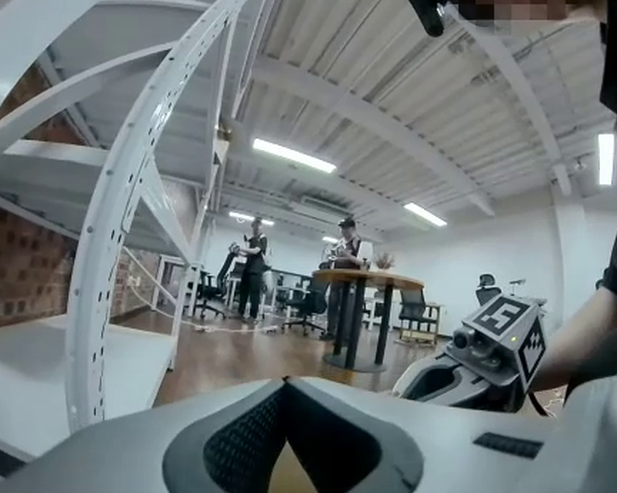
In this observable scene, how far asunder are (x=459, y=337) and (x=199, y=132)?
0.881 meters

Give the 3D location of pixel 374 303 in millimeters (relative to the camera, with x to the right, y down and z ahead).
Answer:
(1550, 1302, 4807)

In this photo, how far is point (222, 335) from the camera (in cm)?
197.8

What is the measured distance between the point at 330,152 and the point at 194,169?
10.402ft

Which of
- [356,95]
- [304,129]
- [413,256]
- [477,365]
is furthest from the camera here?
[413,256]

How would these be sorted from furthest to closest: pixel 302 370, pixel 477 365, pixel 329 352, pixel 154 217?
pixel 329 352 > pixel 302 370 > pixel 154 217 > pixel 477 365

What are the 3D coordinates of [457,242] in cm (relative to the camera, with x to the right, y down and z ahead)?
(344.2, -14.6, 453.1)

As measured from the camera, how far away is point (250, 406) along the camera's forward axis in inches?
2.78

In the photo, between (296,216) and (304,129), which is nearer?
(304,129)

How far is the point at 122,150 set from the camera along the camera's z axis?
159mm

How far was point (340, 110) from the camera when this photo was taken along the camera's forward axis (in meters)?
2.443

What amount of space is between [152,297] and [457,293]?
5.661 m

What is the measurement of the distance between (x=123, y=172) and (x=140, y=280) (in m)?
2.377

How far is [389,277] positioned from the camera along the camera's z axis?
1.505 meters

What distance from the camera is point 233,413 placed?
0.064 m

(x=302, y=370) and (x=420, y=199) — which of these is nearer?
(x=302, y=370)

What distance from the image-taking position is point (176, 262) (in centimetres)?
268.4

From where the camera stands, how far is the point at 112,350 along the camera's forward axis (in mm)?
524

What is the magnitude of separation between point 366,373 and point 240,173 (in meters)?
4.313

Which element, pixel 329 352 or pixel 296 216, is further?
pixel 296 216

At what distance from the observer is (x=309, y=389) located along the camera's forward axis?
0.291 feet

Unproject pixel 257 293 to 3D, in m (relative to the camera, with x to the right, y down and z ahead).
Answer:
(-0.797, 0.743, 3.276)

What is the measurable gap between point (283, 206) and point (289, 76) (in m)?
2.953
